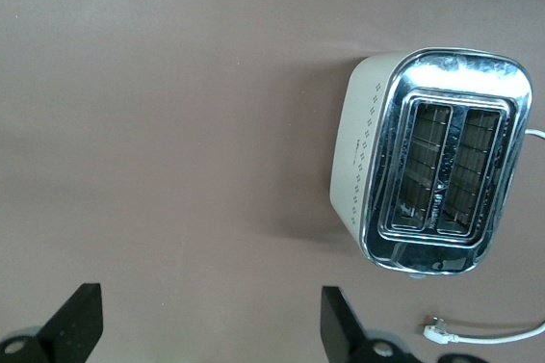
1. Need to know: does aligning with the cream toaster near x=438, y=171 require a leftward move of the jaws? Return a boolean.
False
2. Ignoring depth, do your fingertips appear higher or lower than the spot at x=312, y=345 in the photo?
Higher
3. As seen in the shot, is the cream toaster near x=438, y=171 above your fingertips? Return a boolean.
True
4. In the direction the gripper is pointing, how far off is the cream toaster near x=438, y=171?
Around 24.0 centimetres
